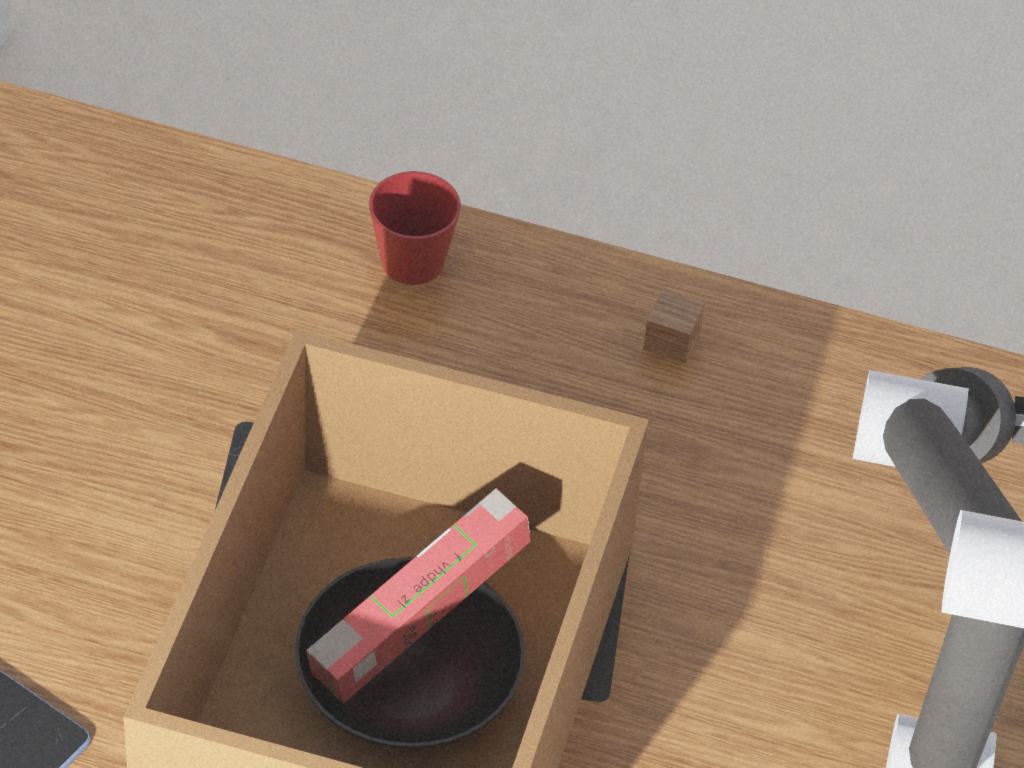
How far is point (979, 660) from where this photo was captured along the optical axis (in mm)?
2226

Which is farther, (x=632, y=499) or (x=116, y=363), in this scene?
(x=116, y=363)

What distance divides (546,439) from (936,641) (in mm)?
369

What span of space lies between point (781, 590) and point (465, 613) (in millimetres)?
272

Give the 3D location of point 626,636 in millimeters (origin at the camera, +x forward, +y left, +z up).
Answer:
(2683, -95, -209)

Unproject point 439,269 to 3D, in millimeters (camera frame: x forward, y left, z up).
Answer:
(2918, 65, 103)

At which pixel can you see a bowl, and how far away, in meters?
(425, 676), 2.638 meters

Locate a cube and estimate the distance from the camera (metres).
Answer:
(673, 326), 2.849 metres

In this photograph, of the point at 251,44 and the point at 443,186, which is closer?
the point at 443,186

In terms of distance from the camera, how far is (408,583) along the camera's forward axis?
259.5cm

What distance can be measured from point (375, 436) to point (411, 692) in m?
0.23

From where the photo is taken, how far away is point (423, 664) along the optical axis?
2646 mm

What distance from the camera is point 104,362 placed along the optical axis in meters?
2.84

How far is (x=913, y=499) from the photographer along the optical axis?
9.155 feet

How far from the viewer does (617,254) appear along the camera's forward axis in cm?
295.5

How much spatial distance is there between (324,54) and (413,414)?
63.33 inches

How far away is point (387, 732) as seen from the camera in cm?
259.8

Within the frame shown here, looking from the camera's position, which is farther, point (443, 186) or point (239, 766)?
point (443, 186)

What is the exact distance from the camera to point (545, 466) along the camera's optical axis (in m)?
2.67
